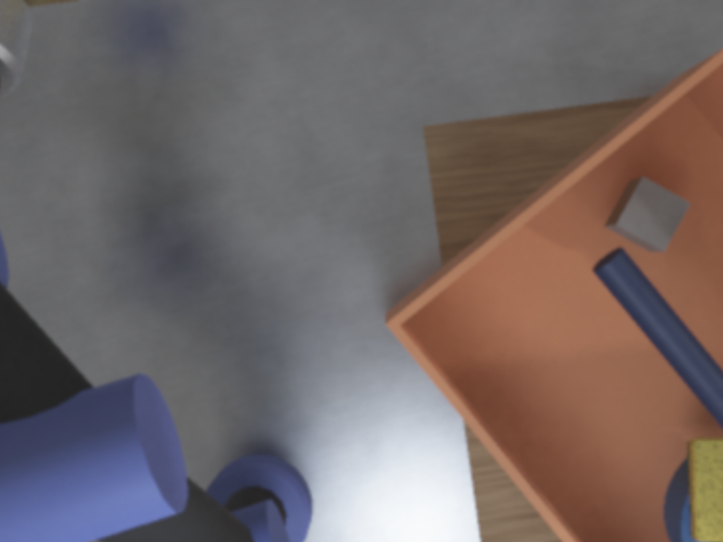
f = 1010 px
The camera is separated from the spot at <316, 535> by 79.9 cm.
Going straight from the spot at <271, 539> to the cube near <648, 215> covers 35.9 cm.
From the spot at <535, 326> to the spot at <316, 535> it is 23.7 cm.
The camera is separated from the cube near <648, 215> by 74.3 cm.
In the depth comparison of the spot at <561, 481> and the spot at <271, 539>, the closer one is the spot at <271, 539>.
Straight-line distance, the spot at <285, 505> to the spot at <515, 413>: 19.0 cm.
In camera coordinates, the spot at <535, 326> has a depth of 78.8 cm.
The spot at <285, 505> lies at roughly 76.4 cm from the camera.
